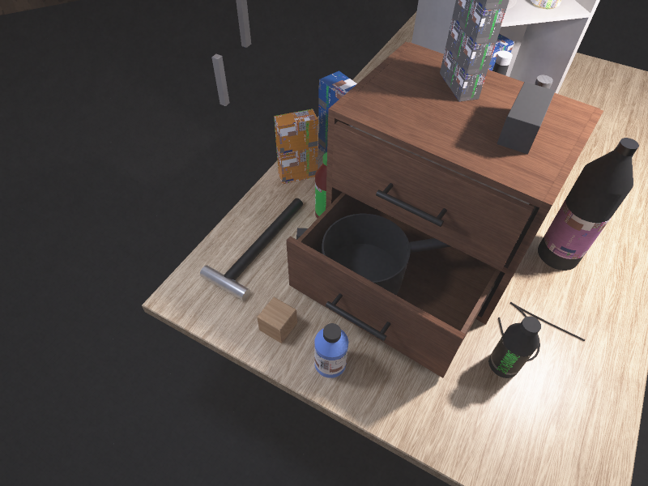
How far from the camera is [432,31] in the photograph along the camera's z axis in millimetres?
1184

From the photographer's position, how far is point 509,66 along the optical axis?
4.772 feet

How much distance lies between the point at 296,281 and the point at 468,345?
353 mm

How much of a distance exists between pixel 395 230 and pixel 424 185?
0.195 meters

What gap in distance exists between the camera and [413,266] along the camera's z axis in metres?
1.023

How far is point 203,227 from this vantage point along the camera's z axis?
74.51 inches

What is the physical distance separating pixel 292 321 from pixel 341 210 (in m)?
0.256

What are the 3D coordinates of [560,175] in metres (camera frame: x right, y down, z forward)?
(0.355, -0.102, 0.730)

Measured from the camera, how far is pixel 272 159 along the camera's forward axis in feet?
7.029

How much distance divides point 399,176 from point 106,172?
166.0cm

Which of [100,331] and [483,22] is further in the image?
[100,331]

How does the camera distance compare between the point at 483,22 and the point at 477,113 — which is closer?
the point at 483,22

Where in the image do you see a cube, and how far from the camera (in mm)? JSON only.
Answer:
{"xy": [277, 319], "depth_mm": 897}

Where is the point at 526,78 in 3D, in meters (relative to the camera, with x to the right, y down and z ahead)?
(0.586, -0.476, 1.407)

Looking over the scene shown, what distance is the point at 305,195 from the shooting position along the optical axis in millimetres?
1172

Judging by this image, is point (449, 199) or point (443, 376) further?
point (443, 376)

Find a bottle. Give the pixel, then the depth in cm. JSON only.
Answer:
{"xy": [589, 206], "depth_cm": 90.2}

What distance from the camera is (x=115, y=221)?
1.904m

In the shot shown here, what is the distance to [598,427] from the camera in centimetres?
83.5

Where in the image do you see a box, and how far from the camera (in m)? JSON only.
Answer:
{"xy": [296, 145], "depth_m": 1.114}
